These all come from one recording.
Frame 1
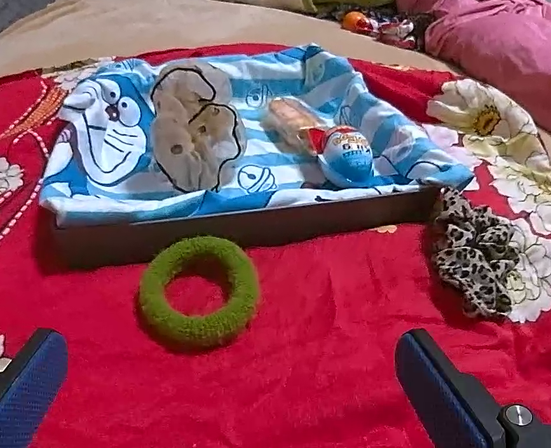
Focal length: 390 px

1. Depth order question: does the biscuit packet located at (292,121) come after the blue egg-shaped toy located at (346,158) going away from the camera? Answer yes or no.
yes
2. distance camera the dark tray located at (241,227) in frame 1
~26.8 centimeters
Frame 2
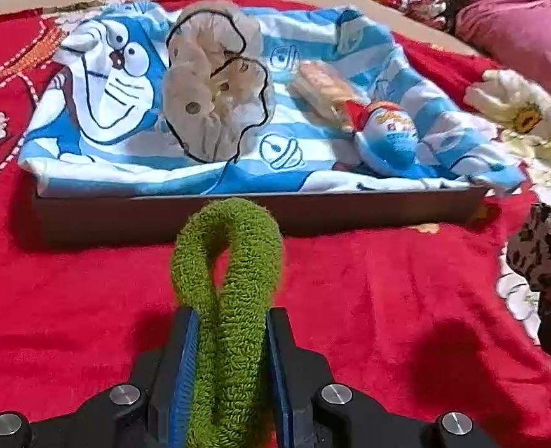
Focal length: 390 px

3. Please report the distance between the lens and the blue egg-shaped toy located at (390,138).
~26.2 centimeters
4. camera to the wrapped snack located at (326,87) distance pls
~31.2 centimeters
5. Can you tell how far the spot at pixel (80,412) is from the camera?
~6.9 centimeters
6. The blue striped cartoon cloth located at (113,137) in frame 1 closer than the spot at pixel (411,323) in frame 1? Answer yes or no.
no
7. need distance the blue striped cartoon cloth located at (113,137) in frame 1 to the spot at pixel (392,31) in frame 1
~65.9 centimeters
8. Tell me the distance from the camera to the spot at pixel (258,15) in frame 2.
~35.6 centimeters
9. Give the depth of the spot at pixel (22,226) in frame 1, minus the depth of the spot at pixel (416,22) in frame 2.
-41.8 centimeters
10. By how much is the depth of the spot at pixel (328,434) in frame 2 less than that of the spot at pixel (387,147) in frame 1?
28.5 centimeters
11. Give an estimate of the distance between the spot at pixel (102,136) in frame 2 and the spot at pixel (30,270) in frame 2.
~12.4 centimeters
